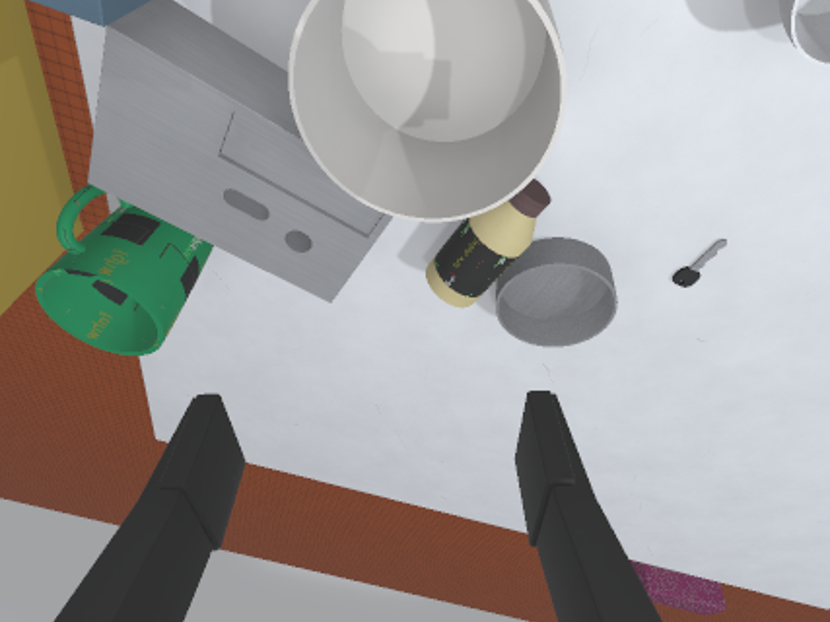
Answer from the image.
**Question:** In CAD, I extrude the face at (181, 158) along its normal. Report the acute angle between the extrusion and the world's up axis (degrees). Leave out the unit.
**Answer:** 0

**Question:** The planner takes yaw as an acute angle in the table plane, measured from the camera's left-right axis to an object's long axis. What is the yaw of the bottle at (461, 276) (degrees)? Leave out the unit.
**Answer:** 61

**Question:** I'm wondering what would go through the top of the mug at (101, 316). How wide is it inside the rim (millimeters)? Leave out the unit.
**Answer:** 85

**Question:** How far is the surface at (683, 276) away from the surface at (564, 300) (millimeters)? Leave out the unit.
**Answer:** 97

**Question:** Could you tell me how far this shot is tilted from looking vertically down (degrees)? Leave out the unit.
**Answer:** 46

